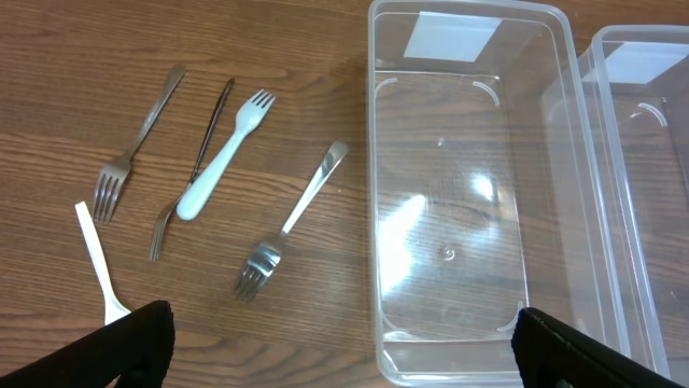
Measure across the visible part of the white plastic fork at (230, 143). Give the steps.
Real span: about 15.9 cm
Opposite edges: (180, 218), (266, 91)
Apparent span = sqrt((266 - 180)^2 + (218 - 91)^2) = 153 px
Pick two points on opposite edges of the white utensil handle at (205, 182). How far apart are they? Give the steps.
Real span: about 10.1 cm
Opposite edges: (182, 218), (238, 133)
Apparent span = sqrt((238 - 182)^2 + (218 - 133)^2) = 102 px
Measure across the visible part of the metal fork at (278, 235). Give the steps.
Real span: about 18.6 cm
Opposite edges: (239, 299), (337, 141)
Apparent span = sqrt((337 - 239)^2 + (299 - 141)^2) = 186 px
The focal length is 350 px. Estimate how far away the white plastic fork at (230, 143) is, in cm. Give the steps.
Depth = focal length * real span / apparent span = 350 * 15.9 / 153 = 36.4 cm
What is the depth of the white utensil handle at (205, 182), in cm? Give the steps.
Depth = focal length * real span / apparent span = 350 * 10.1 / 102 = 34.7 cm
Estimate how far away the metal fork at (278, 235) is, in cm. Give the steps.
Depth = focal length * real span / apparent span = 350 * 18.6 / 186 = 35.0 cm
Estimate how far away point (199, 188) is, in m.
0.345
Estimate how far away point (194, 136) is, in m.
0.363
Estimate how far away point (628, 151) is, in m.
0.402
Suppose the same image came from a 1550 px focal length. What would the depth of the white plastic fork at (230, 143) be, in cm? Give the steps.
Depth = focal length * real span / apparent span = 1550 * 15.9 / 153 = 161.1 cm
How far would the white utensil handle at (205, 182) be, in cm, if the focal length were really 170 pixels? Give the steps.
Depth = focal length * real span / apparent span = 170 * 10.1 / 102 = 16.8 cm
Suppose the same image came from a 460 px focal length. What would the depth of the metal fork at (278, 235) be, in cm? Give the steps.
Depth = focal length * real span / apparent span = 460 * 18.6 / 186 = 46.0 cm
